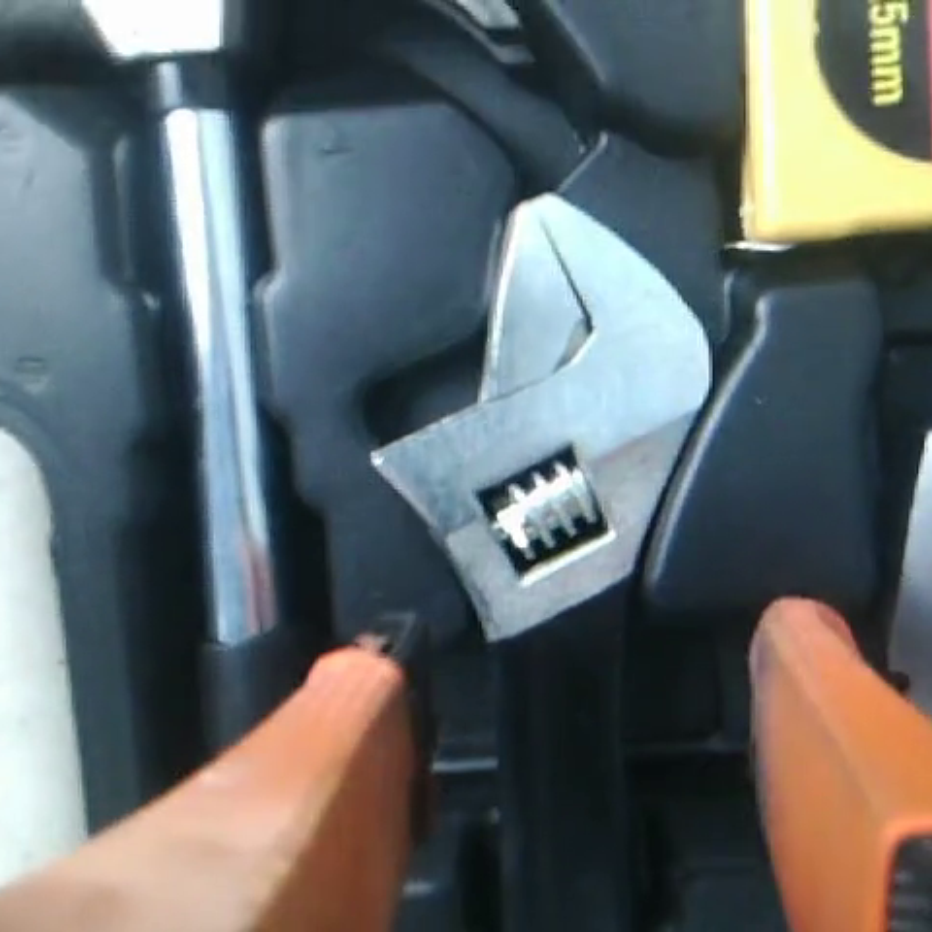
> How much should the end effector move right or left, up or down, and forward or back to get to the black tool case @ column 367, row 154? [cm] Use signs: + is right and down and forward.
-2.7, -6.2, +1.5
